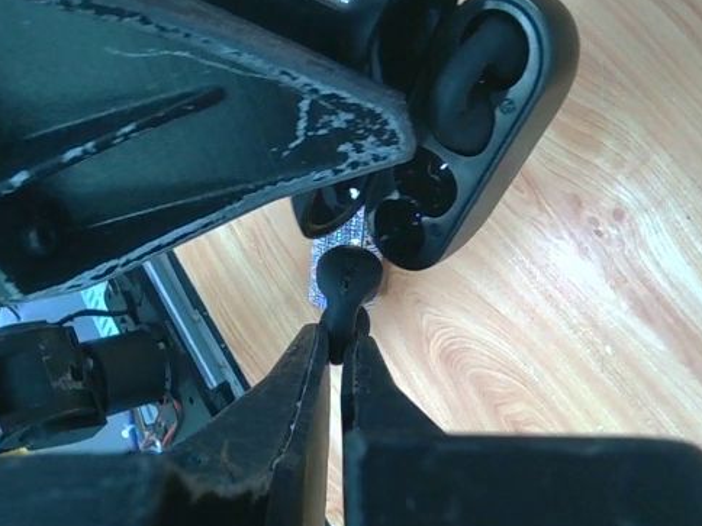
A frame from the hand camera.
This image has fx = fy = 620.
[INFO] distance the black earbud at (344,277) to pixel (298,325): 0.272 m
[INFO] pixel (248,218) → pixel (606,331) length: 0.255 m
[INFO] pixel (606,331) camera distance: 0.268 m
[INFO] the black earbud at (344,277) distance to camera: 0.145 m
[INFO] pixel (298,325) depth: 0.412 m
